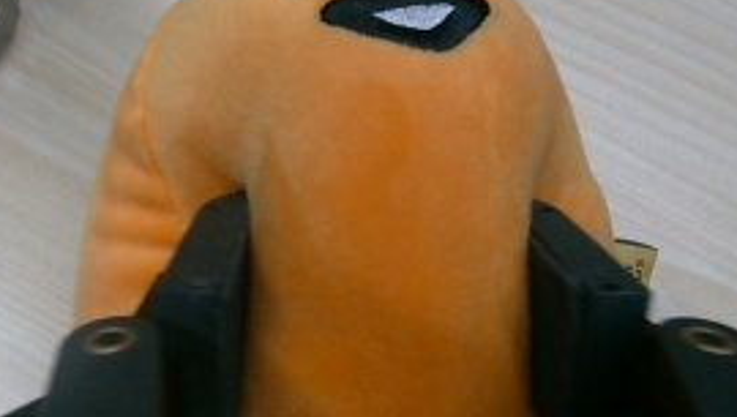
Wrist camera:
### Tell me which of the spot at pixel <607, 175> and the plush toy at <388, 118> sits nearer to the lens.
Looking at the spot at pixel <607, 175> and the plush toy at <388, 118>, what sits nearer the lens is the plush toy at <388, 118>.

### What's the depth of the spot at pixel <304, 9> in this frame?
Relative to the camera, the spot at pixel <304, 9> sits at a depth of 8.9 cm.

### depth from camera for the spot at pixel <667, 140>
From the lens, the spot at pixel <667, 140> is about 22.1 cm away.

